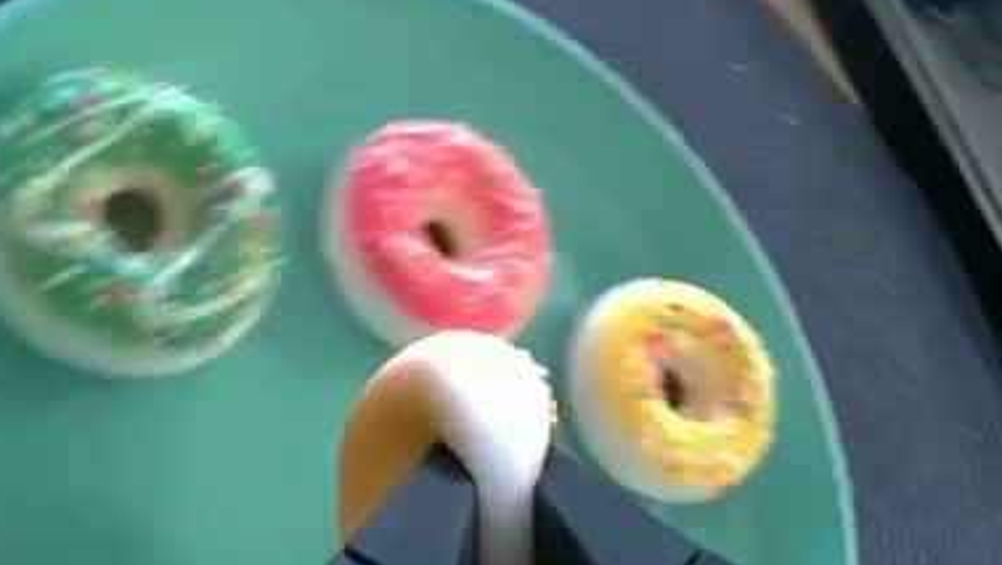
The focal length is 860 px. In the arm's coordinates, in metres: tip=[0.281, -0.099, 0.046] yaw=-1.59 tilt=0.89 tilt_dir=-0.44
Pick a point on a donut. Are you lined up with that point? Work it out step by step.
Donut: pixel (449, 423)
Going straight down, the gripper lands at: (341, 548)
Gap right in the picture ≈ -0.012 m, after correcting for the viewing angle (in raw pixels, the point is right of the landing spot)
Gap up in the picture ≈ 0.003 m
Picture right, in the arm's axes = (cos(yaw), sin(yaw)) = (cos(-1.59), sin(-1.59)) = (-0.019, -1.000)
Picture up, in the arm's axes = (-sin(yaw), cos(yaw)) = (1.000, -0.019)
Move = gap right · picture right + gap up · picture up = -0.012 · (-0.019, -1.000) + 0.003 · (1.000, -0.019) = (0.003, 0.012) m
New position = tip + move = (0.281, -0.099) + (0.003, 0.012) = (0.284, -0.087) m
Distance to move = √(0.003² + 0.012²) = 0.012 m
Lined up (within 0.02 m)? 0.012 < 0.02, so yes
